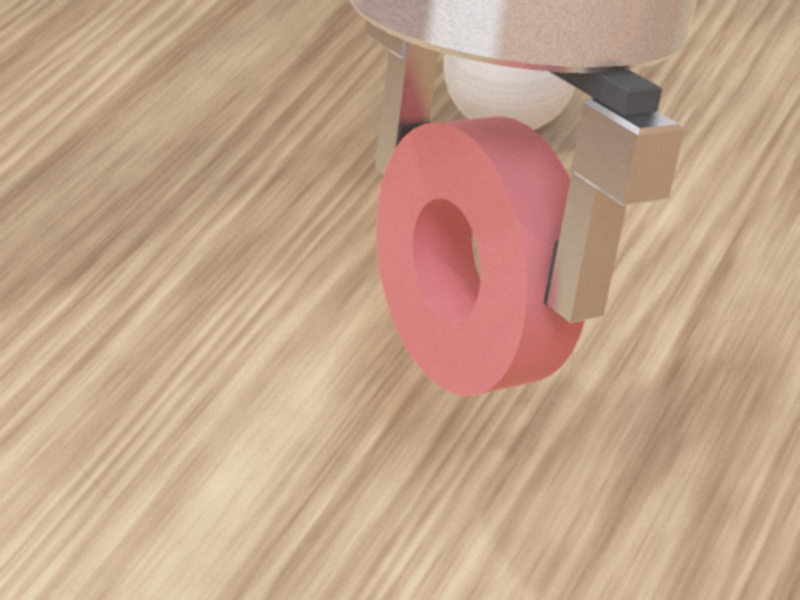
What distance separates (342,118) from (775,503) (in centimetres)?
25.1

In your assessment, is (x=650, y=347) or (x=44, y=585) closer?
(x=44, y=585)

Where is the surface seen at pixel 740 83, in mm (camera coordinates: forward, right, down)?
(618, 147, -93)

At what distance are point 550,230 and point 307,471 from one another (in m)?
0.163

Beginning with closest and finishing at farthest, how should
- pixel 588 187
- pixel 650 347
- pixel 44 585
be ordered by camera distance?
pixel 588 187, pixel 44 585, pixel 650 347

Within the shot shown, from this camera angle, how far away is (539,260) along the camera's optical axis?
0.337 metres

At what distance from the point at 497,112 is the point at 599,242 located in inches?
9.88

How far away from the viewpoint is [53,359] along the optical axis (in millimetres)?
508

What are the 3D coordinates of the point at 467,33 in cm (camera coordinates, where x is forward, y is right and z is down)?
(30.2, 1.4, -5.6)

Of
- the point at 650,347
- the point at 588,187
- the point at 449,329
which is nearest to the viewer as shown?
the point at 588,187

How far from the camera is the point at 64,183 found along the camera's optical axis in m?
0.578

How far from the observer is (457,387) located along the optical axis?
0.369 meters

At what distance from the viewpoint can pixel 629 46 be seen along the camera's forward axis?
0.307m

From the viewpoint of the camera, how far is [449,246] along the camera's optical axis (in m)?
0.384

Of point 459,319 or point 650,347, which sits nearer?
point 459,319

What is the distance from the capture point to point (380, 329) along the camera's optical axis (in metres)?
0.515

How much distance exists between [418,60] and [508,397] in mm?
153

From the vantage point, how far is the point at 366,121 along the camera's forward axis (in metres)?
0.603

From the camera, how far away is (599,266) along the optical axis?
1.073ft

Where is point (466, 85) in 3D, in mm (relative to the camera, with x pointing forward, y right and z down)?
(566, 26, -85)

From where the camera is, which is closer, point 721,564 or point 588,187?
point 588,187

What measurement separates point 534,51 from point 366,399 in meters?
0.213

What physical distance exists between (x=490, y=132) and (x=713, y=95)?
0.288 metres
